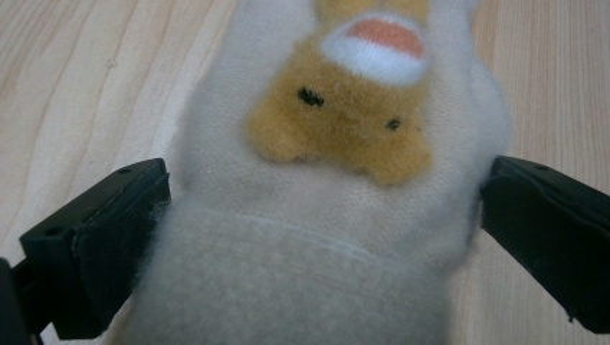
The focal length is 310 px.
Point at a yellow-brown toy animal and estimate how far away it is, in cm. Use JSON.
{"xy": [337, 112], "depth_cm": 6.3}
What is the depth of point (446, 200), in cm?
7.2
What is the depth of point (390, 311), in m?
0.065
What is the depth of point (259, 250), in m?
0.063
